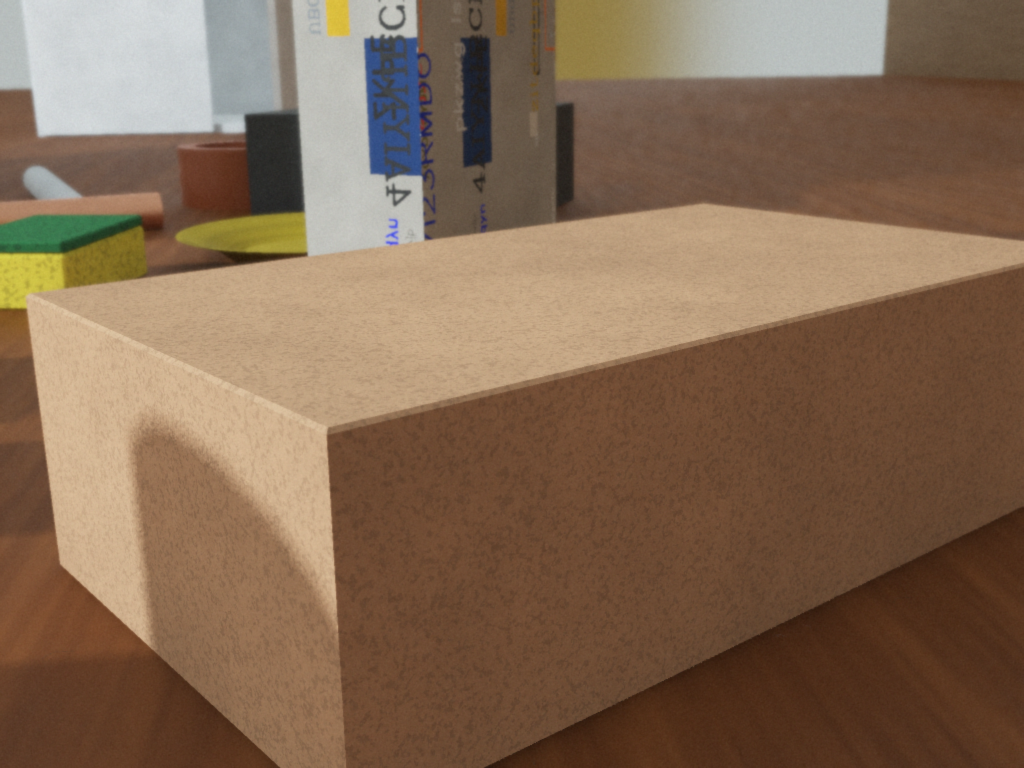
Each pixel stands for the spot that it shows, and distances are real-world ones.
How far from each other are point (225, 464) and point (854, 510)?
142mm

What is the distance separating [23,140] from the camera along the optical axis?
1.775 meters

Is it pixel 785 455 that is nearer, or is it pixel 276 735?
pixel 276 735

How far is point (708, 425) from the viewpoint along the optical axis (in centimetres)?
22.4

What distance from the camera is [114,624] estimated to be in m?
0.259

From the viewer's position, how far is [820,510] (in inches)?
10.02

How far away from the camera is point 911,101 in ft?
8.601

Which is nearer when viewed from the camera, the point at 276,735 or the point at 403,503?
the point at 403,503

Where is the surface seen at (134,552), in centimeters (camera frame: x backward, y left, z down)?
(-24.4, 7.9, 3.5)

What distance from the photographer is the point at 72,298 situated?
0.864ft

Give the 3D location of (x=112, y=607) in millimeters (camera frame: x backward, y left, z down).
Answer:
(-262, 90, 50)

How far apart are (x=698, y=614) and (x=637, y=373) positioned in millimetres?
57

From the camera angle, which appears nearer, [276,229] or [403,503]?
[403,503]

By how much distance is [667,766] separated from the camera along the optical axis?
20.5cm

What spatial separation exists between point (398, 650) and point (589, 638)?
43 mm

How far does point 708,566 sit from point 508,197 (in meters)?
0.354

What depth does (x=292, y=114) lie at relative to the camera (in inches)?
32.81

